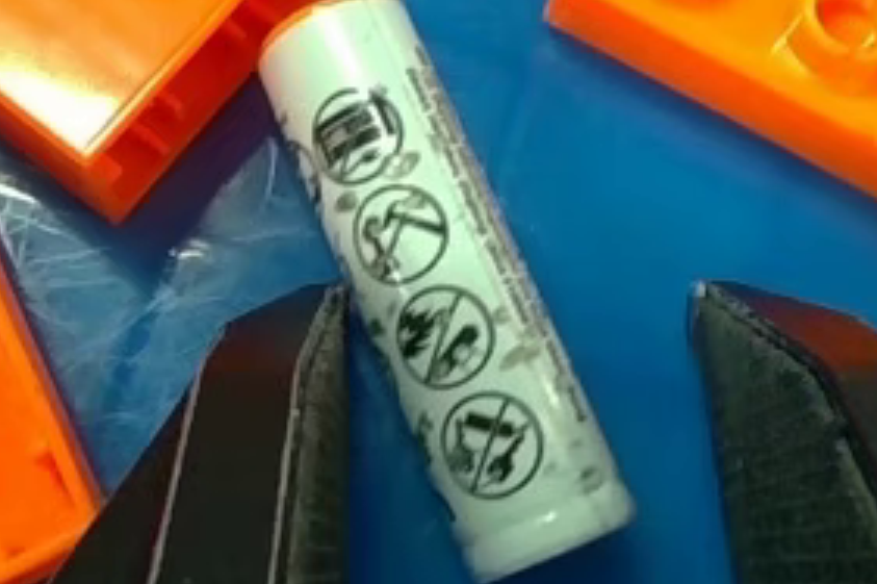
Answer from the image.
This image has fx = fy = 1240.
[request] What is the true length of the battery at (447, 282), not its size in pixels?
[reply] 4.7 centimetres
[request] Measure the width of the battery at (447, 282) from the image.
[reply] 1.3 centimetres
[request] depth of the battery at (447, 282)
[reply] 9.4 centimetres
